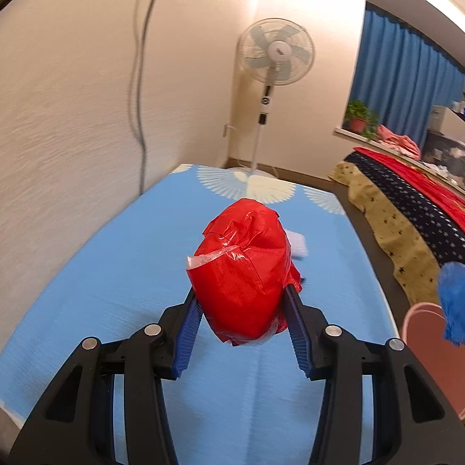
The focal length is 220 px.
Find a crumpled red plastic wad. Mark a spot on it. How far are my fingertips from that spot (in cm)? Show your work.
Where the fingertips would meet: at (244, 291), depth ≈ 13.1 cm
Crumpled red plastic wad: at (245, 272), depth ≈ 10.4 cm
Ahead = object depth - fingertip depth = 10.4 - 13.1 = -2.7 cm
Right of the fingertips ≈ 0.1 cm
Down from the fingertips ≈ -1.6 cm
Distance = sqrt(ahead^2 + right^2 + down^2) = sqrt((-2.7)^2 + 0.1^2 + (-1.6)^2) = 3.1 cm
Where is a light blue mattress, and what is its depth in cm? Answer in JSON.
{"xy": [101, 304], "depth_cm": 21.1}
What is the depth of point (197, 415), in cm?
14.0
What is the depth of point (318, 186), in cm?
163.7
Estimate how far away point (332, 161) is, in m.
1.556
